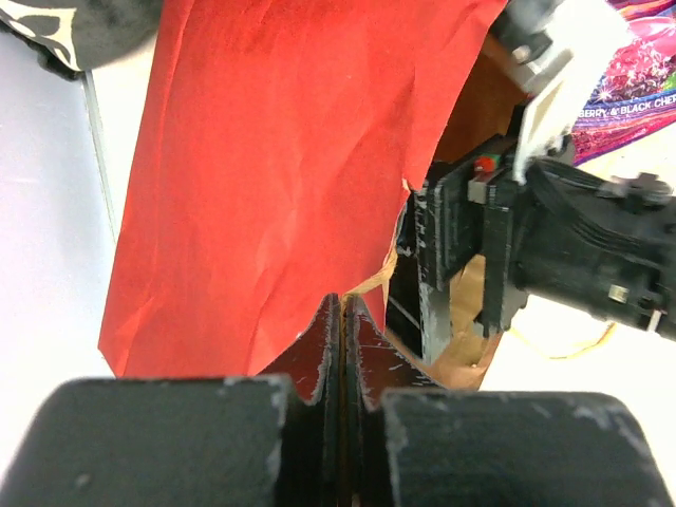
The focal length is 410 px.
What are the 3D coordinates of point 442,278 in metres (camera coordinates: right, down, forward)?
(0.042, 0.010, 0.174)

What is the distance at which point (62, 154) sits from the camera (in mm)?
474

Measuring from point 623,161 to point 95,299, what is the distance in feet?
1.79

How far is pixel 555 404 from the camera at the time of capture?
0.03 m

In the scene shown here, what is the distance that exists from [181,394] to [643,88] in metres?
0.34

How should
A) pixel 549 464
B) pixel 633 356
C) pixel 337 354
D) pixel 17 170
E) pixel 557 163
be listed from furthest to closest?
pixel 17 170, pixel 633 356, pixel 557 163, pixel 337 354, pixel 549 464

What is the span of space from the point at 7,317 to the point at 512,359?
0.47m

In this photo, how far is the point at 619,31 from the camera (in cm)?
15.1

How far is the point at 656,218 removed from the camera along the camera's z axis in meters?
0.15

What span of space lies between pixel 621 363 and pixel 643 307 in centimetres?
19.5

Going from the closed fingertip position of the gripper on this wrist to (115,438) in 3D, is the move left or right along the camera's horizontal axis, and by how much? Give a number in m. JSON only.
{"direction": "left", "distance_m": 0.018}

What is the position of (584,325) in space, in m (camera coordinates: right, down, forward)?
(0.187, 0.056, 0.317)

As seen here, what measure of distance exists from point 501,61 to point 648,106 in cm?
18.4

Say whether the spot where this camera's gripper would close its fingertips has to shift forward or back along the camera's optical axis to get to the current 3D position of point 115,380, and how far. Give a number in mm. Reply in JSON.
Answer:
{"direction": "back", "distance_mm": 115}

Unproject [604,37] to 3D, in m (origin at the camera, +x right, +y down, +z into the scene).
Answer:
(0.094, -0.078, 0.146)

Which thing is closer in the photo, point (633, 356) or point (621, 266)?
point (621, 266)

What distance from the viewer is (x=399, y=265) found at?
202 mm

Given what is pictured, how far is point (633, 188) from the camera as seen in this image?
0.511 feet

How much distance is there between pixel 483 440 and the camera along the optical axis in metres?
0.03

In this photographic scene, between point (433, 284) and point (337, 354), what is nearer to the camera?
point (337, 354)

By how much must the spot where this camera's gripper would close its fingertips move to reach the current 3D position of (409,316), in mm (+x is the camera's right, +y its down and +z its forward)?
(32, 12, 58)

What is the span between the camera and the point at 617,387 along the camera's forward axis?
0.31m

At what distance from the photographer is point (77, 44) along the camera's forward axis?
399 millimetres

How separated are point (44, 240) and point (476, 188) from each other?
0.47 m

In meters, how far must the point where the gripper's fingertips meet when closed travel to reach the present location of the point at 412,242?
0.05

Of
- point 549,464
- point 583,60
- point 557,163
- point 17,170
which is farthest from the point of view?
point 17,170

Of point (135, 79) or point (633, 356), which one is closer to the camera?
point (633, 356)
